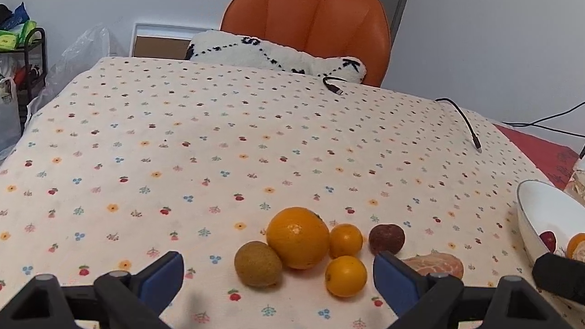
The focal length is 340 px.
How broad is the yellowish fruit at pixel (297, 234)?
It's about 1.3 inches across.
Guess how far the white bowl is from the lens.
Roughly 12.4 inches.
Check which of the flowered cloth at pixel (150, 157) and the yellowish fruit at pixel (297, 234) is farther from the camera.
The flowered cloth, it's more distant.
